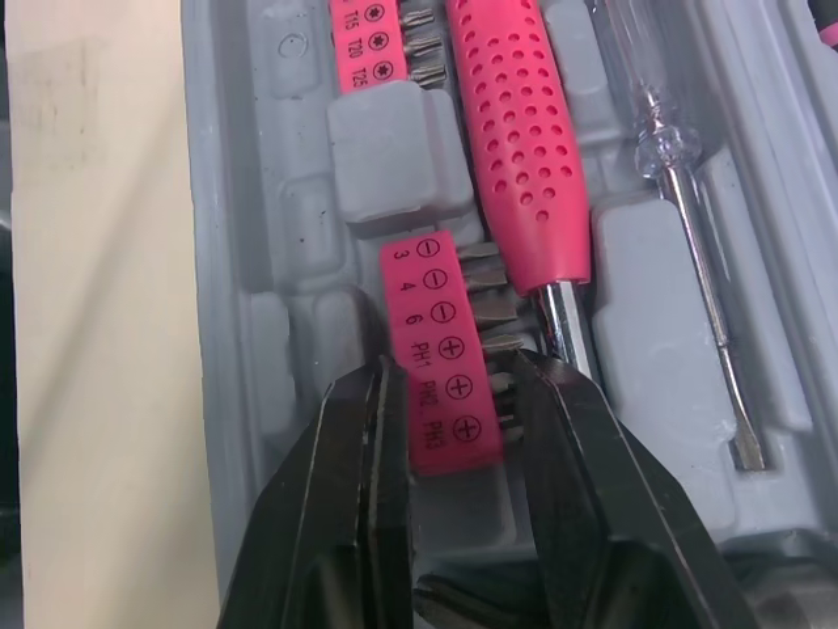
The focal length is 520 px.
### How far is the pink bit strip located from the pink screwdriver?
A: 7 cm B: 4 cm
B

### The length of the pink bit strip is what?
A: 5 cm B: 1 cm C: 3 cm D: 2 cm
A

### Does the pink bit strip fit in 3 cm of space side to side?
A: Yes B: No
A

### From where this photo was taken, how far away is the pink screwdriver?
A: 110 cm B: 23 cm C: 50 cm D: 10 cm
D

